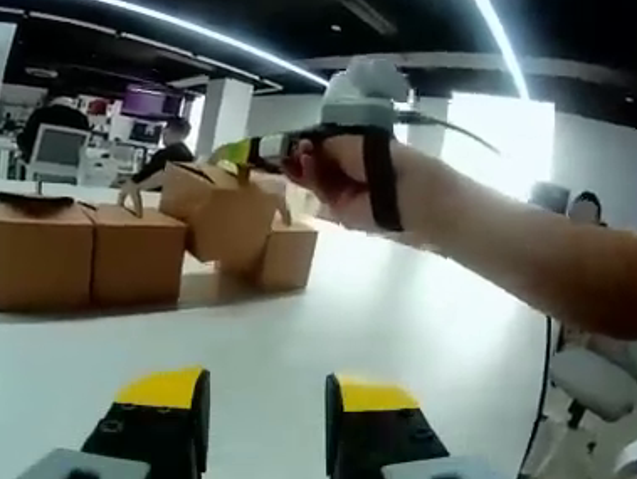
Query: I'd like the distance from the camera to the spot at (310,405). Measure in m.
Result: 0.24 m
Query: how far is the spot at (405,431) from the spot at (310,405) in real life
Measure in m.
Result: 0.17 m
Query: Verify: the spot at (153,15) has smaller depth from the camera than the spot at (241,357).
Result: no
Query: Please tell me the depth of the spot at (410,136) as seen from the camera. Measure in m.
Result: 4.88 m
